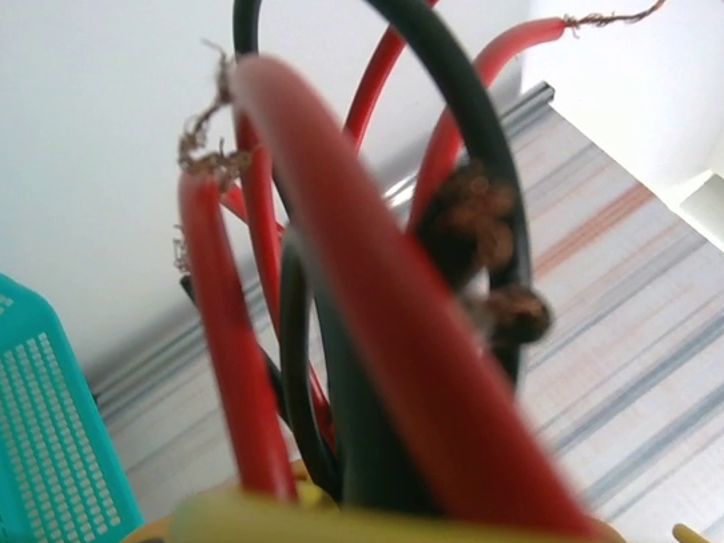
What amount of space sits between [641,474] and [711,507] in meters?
0.084

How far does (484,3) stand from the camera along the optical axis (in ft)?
2.591

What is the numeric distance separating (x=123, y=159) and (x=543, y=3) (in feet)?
2.291

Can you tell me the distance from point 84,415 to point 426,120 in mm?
689

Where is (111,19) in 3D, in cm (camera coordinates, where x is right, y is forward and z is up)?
(-25.3, 52.5, 25.4)

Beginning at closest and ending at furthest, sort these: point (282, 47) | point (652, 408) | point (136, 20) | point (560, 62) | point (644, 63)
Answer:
point (136, 20) < point (282, 47) < point (652, 408) < point (560, 62) < point (644, 63)

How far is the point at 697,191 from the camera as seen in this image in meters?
2.223

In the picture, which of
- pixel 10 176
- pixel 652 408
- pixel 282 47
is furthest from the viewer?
pixel 652 408

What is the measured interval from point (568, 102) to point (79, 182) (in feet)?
3.197

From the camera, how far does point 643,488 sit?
67.1 centimetres

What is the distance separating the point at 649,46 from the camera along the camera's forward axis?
3.842ft

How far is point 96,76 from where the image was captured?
555mm

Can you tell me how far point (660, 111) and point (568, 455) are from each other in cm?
115.7

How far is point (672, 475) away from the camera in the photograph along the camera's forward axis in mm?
671

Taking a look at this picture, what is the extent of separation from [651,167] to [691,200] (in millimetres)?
618

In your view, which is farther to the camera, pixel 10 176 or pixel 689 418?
pixel 689 418

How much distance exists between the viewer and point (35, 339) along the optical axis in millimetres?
621

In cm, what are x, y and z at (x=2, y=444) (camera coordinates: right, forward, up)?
(-39.6, 55.9, -19.1)

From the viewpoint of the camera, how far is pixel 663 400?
2.332 feet

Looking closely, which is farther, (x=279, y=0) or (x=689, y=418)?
(x=689, y=418)

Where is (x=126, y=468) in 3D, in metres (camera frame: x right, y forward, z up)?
(-0.379, 0.821, -0.318)

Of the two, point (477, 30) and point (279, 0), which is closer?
point (279, 0)

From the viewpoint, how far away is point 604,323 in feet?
2.538
